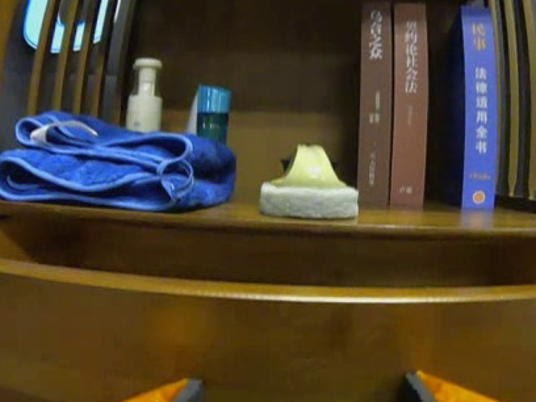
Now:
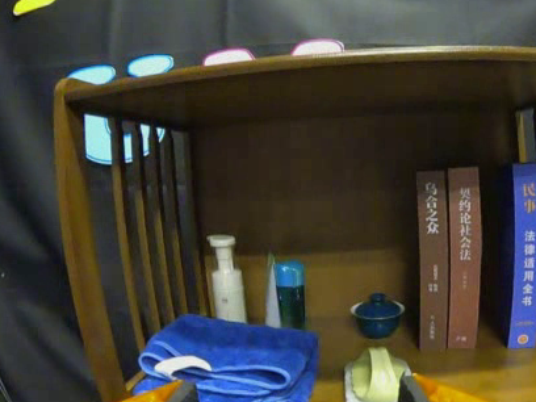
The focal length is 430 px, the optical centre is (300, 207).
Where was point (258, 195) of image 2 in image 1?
[196, 48]
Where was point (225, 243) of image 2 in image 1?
[149, 64]
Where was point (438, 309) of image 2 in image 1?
[379, 146]
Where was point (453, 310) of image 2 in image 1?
[397, 151]
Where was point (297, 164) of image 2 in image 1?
[240, 24]
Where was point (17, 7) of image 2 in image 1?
out of view
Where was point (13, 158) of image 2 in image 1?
out of view
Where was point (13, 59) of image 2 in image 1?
out of view
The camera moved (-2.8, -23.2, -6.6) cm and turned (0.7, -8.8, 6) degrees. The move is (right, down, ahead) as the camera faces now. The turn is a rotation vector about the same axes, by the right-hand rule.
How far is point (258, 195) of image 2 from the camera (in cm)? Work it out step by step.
In image 1: (196, 48)
Lens distortion: too large to triangulate
Estimated depth ≈ 70.1 cm
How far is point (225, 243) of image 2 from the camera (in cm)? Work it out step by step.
In image 1: (149, 64)
Lens distortion: too large to triangulate
Estimated depth ≈ 57.3 cm
